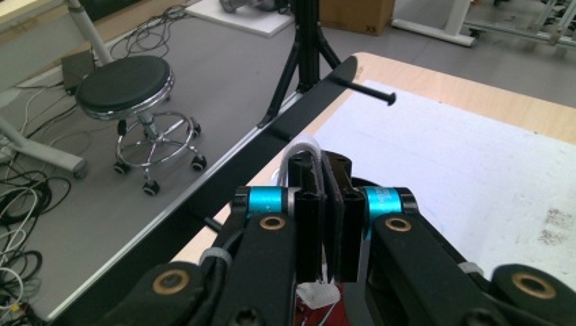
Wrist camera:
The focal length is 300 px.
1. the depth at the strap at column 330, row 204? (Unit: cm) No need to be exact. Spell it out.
eight centimetres
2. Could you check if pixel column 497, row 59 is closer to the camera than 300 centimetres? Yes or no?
yes
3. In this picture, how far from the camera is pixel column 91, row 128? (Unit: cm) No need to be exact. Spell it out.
one hundred fifty-one centimetres
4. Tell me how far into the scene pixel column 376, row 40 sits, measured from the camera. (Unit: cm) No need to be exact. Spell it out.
one hundred eighty-three centimetres
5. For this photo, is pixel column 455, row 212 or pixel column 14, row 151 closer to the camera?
pixel column 455, row 212
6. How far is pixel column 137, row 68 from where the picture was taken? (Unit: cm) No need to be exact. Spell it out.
one hundred two centimetres
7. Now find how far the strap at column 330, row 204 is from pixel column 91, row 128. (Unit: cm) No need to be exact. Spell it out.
one hundred seventy-six centimetres
